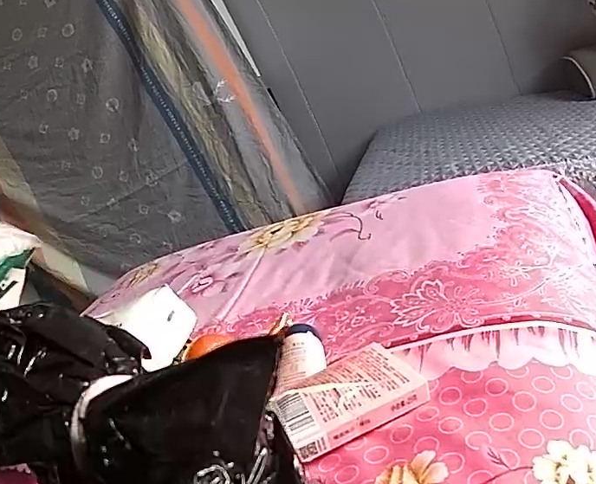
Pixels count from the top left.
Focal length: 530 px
Depth reading at the point at <588, 174>? A rough figure will do.
Depth: 1.0m.
Need to know the nearer one: the point at <463, 359> or the black bag located at <122, 416>.
The closer one is the black bag located at <122, 416>.
Tell me how far into the scene the point at <113, 270> sits, measured from the camera. A rough figure will do.
About 1.9m from the camera.
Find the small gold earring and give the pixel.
I don't see any small gold earring in this image.
